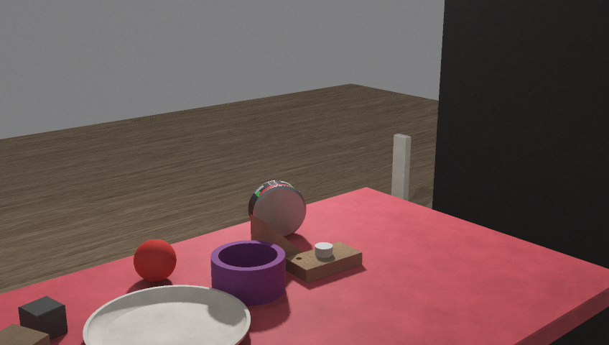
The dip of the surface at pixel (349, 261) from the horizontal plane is 89 degrees.
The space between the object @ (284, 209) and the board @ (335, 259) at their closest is 8 cm.
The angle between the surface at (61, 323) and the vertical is 0 degrees.
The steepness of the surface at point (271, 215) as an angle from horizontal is 90 degrees.
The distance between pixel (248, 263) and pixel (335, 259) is 12 cm.
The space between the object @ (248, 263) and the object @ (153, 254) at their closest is 5 cm.
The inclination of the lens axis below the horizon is 17 degrees.
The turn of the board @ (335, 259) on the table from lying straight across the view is 37 degrees.
